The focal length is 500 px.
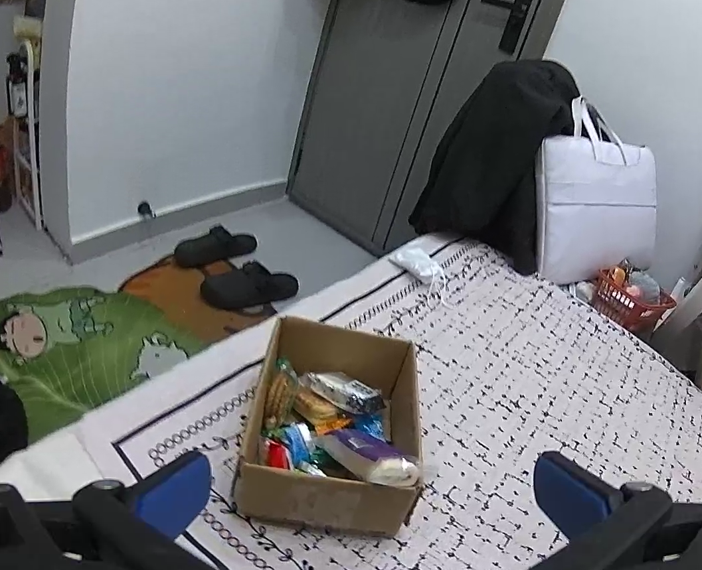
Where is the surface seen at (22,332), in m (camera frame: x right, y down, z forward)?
(-0.841, 0.098, 1.059)

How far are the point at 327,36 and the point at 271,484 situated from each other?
5.375ft

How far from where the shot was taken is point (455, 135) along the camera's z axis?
38.31 inches

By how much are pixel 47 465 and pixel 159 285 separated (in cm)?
100.0

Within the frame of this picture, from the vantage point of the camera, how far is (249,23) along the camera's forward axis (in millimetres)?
1377

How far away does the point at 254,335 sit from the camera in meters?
0.621

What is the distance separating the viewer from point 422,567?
40.7 centimetres

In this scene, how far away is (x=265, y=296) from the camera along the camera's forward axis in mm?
1375

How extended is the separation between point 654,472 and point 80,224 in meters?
1.504

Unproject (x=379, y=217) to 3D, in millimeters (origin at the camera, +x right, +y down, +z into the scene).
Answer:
(98, -236, 1722)

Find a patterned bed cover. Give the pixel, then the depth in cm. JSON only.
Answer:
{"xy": [546, 374], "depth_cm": 68.2}

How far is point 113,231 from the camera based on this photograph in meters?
1.391

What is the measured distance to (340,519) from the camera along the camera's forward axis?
402 millimetres

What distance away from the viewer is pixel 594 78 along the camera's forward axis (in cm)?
111.6

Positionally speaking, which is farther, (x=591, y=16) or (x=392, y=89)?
(x=392, y=89)

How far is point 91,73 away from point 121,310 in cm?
64.4

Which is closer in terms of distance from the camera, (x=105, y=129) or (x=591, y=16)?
(x=591, y=16)

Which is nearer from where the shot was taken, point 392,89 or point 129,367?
point 129,367
